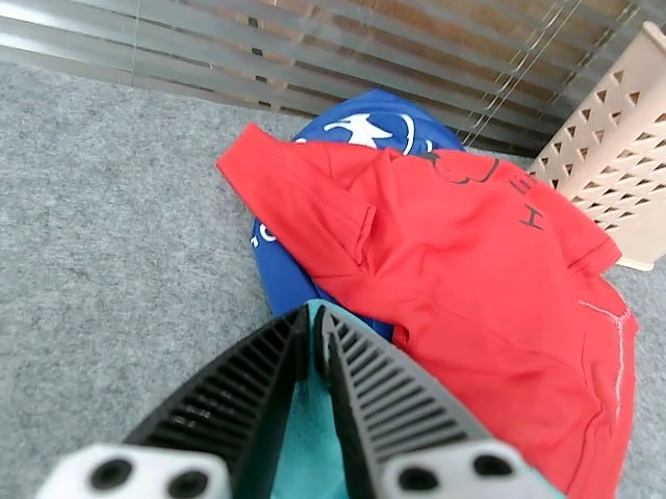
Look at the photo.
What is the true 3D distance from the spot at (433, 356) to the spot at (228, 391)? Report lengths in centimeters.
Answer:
Somewhere around 16.7cm.
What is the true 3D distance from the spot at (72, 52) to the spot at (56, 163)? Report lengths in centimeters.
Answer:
Somewhere around 12.6cm.
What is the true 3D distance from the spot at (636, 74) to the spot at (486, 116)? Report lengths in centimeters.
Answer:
Somewhere around 17.3cm.
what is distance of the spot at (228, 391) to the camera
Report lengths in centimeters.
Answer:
9.8cm, roughly.
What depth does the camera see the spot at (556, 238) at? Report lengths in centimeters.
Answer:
The spot at (556, 238) sits about 32.5cm away.
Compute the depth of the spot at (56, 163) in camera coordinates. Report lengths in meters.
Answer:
About 0.257m from the camera.
